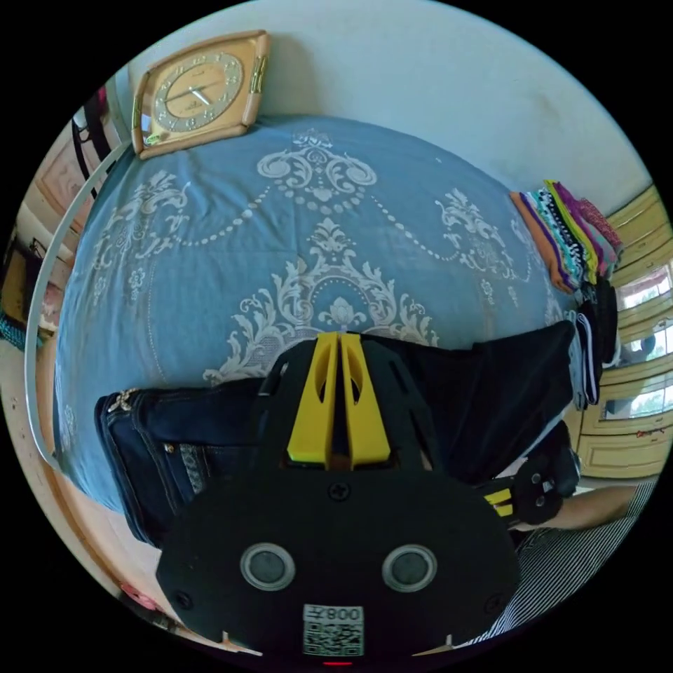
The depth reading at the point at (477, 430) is 27.1 centimetres.
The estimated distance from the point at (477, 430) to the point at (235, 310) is 42.1 centimetres.
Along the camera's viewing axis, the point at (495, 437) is 27.6 centimetres out.
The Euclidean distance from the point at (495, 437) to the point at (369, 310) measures 34.0 centimetres.
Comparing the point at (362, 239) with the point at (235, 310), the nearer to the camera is the point at (235, 310).
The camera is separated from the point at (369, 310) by 27.2 centimetres.
